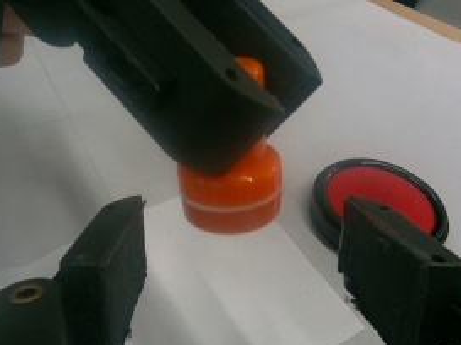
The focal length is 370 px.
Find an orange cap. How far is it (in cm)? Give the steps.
Position in the image: (232, 200)
Edges: (185, 208), (281, 175)
Apparent size = sqrt((281 - 185)**2 + (208 - 175)**2) = 102 px
Real size ~ 2.4 cm
Distance = focal length * real size / apparent size = 370 * 2.4 / 102 = 8.7 cm
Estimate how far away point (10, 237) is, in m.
0.18
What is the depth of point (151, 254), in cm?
17.5
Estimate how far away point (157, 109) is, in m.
0.07
